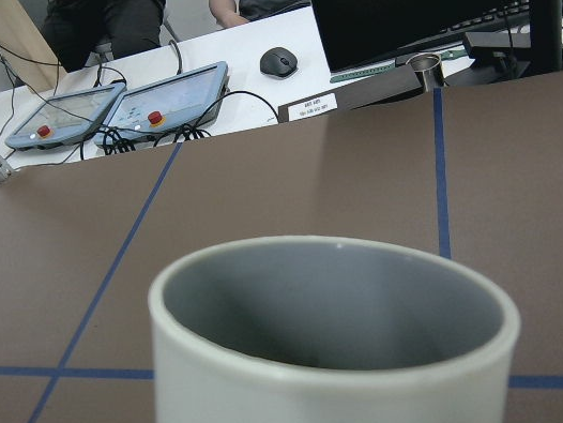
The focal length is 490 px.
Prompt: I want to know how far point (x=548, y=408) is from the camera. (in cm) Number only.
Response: 34.9

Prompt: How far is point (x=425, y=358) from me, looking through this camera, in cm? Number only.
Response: 14.4

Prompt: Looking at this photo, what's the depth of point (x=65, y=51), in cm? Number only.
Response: 177.2

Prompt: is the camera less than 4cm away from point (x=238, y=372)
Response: no

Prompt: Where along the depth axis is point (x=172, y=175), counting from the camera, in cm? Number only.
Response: 73.3

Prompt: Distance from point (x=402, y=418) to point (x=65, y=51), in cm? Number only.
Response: 196.4

